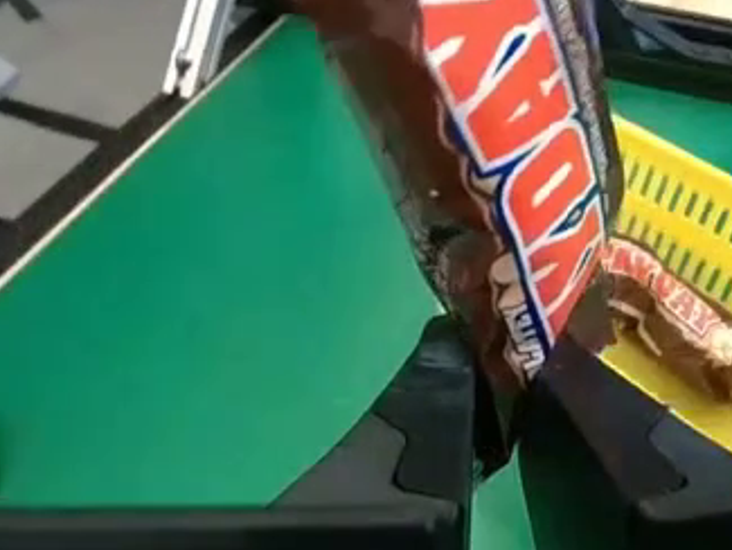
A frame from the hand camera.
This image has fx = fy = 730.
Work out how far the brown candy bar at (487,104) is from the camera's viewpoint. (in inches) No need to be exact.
3 in, roughly.
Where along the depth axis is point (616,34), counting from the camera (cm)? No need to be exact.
Somewhere near 41 cm.
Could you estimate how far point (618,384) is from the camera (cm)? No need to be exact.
8 cm or so.
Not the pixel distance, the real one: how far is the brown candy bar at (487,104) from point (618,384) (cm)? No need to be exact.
~3 cm
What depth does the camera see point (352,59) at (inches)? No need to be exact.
Around 3 in.
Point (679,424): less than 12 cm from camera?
yes
